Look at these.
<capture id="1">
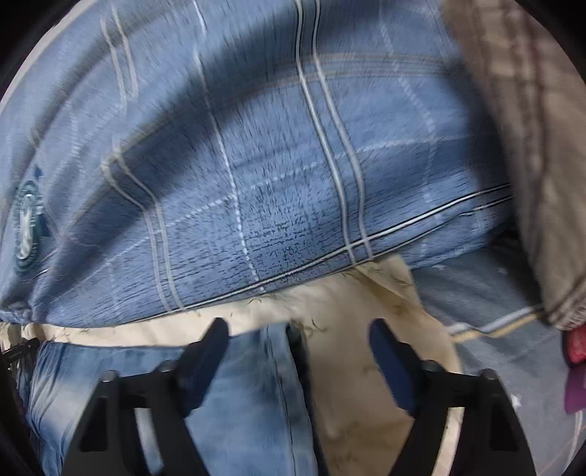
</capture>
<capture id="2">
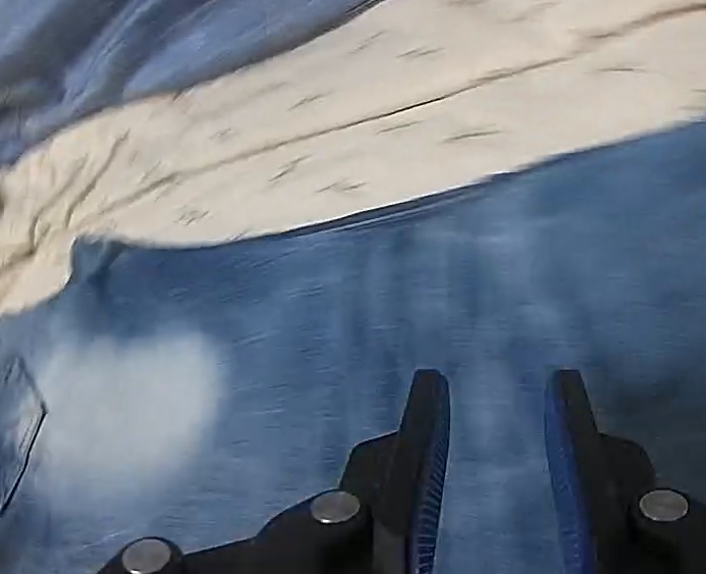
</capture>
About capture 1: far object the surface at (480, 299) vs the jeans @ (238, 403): The surface at (480, 299)
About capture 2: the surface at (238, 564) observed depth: 3 inches
